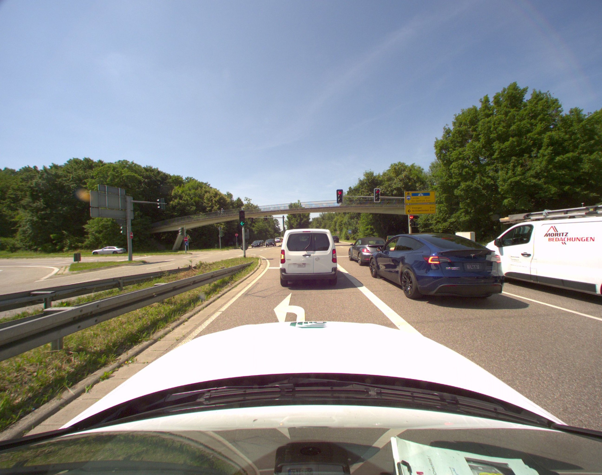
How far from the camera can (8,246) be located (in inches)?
1839

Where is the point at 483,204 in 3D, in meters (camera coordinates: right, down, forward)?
(18.93, -3.27, 23.89)

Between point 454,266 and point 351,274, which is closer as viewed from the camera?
point 454,266

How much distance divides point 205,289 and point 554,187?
2298 cm

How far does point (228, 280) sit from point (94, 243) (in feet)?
173

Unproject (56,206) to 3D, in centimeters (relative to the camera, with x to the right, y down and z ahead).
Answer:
(-5093, -606, 4609)

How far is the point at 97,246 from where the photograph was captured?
44.5 meters

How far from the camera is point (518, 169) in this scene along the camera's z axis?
16745 mm

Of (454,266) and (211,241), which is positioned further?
(211,241)

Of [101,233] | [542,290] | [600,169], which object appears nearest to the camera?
[542,290]

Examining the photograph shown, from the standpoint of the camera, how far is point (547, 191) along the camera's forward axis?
54.7ft

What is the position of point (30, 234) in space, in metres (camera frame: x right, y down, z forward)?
(-55.13, -0.41, 45.12)

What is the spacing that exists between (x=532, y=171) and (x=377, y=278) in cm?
1719

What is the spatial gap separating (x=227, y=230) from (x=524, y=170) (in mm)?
57400

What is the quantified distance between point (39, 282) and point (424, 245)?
56.1 ft

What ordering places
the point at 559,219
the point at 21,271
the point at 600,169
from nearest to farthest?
the point at 559,219
the point at 600,169
the point at 21,271

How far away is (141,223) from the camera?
146 ft

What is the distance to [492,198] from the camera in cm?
2073

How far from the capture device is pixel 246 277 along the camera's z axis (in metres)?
8.63

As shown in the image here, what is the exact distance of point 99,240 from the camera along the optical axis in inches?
1724

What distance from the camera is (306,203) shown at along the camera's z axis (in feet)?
123

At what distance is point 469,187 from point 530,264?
17735mm

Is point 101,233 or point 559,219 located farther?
point 101,233
